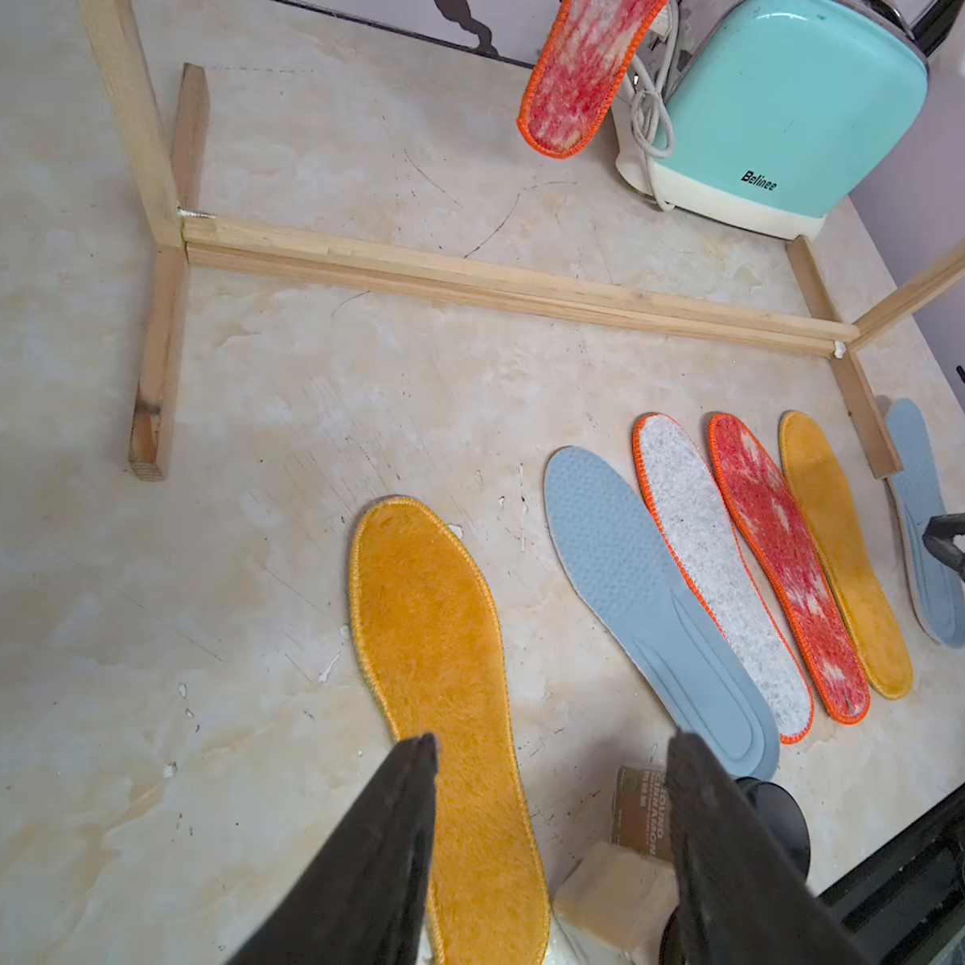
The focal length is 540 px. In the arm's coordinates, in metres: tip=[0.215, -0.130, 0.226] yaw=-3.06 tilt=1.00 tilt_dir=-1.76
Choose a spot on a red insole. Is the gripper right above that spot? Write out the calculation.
Red insole: pixel (764, 507)
Spot straight below the gripper: (377, 760)
Offset right in the picture ≈ 0.289 m
Offset up in the picture ≈ 0.174 m
Picture right, in the arm's axes = (cos(yaw), sin(yaw)) = (cos(-3.06), sin(-3.06)) = (-0.997, -0.082)
Picture up, in the arm's axes = (-sin(yaw), cos(yaw)) = (0.082, -0.997)
Move = offset right × picture right + offset up × picture up = 0.289 × (-0.997, -0.082) + 0.174 × (0.082, -0.997) = (-0.274, -0.197) m
Target = tip + move = (0.215, -0.130) + (-0.274, -0.197) = (-0.059, -0.327) m
Distance to move = √((-0.274)² + (-0.197)²) = 0.337 m
Lined up (within 0.02 m)? 0.337 ≥ 0.02, so no
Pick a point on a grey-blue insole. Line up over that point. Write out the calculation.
Grey-blue insole: pixel (619, 564)
Spot straight below the gripper: (377, 760)
Offset right in the picture ≈ 0.148 m
Offset up in the picture ≈ 0.112 m
Picture right, in the arm's axes = (cos(yaw), sin(yaw)) = (cos(-3.06), sin(-3.06)) = (-0.997, -0.082)
Picture up, in the arm's axes = (-sin(yaw), cos(yaw)) = (0.082, -0.997)
Move = offset right × picture right + offset up × picture up = 0.148 × (-0.997, -0.082) + 0.112 × (0.082, -0.997) = (-0.138, -0.124) m
Target = tip + move = (0.215, -0.130) + (-0.138, -0.124) = (0.077, -0.254) m
Distance to move = √((-0.138)² + (-0.124)²) = 0.186 m
Lined up before the move (within 0.02 m)? 0.186 ≥ 0.02, so no
